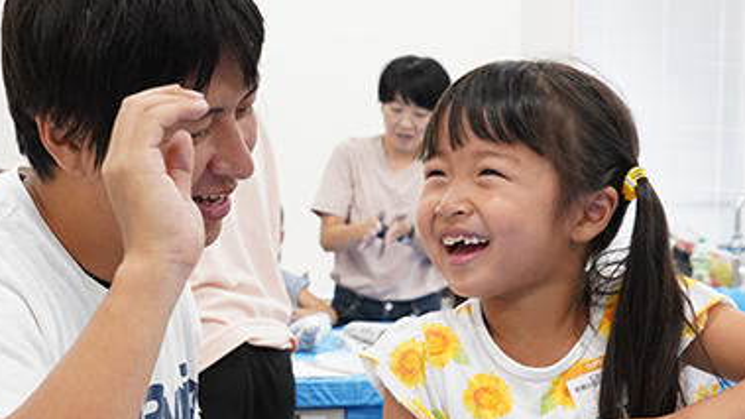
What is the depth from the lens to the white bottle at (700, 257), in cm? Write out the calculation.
Opposite edges: (700, 237), (701, 281)
True size across the line of sight ≈ 14.1 cm
Apparent size = sqrt((701 - 700)^2 + (281 - 237)^2) = 44 px
Focal length ≈ 1190 px
Distance from the camera = focal length * true size / apparent size = 1190 * 14.1 / 44 = 381.3 cm
